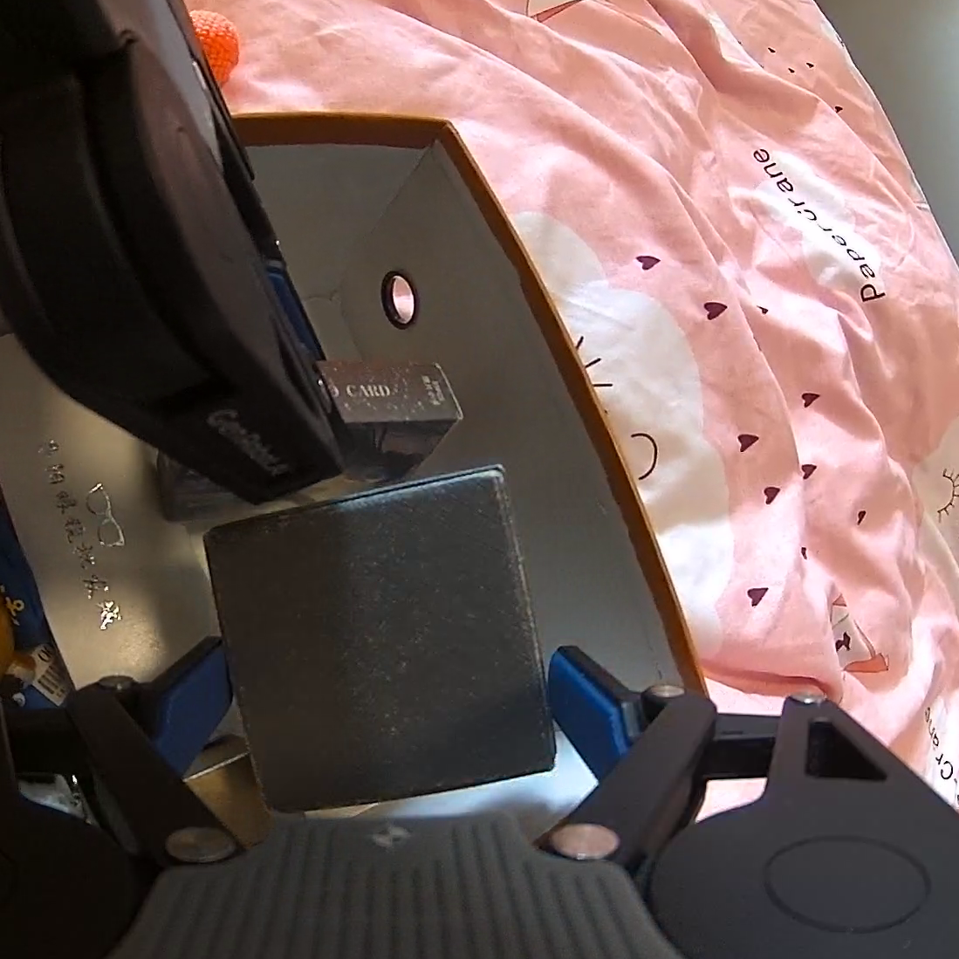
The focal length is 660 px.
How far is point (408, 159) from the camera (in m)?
0.204
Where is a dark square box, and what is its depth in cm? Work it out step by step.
Location: (380, 619)
Opposite edges: (230, 680), (533, 614)
Span in pixels = √((533 - 230)² + (680 - 614)²) = 310 px
Physical span ≈ 6.1 cm
Depth = focal length · physical span / span in pixels = 660 · 6.1 / 310 = 13.0 cm
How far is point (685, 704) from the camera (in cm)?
8.6
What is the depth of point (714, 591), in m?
0.309
